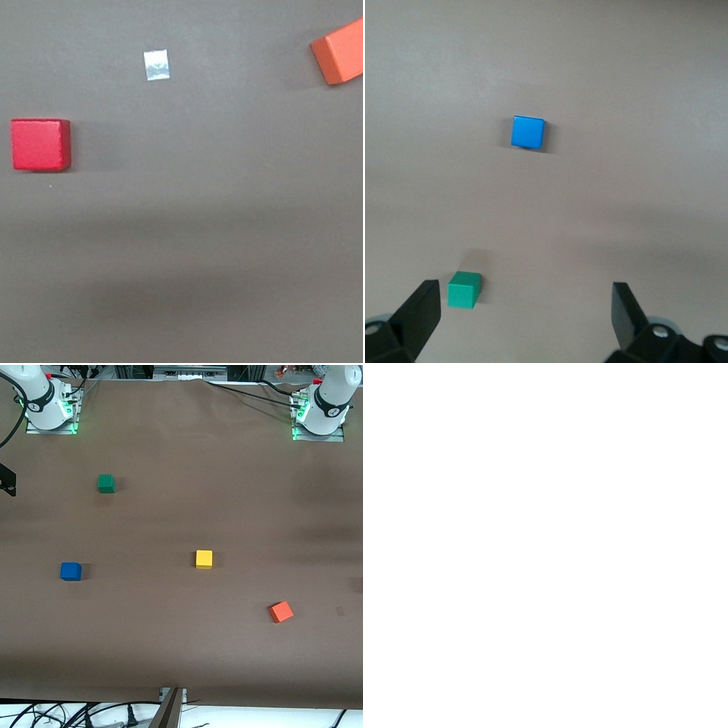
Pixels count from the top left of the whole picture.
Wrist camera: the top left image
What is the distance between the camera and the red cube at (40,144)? That's 492 millimeters.
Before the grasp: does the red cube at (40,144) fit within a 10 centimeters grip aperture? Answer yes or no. Yes.
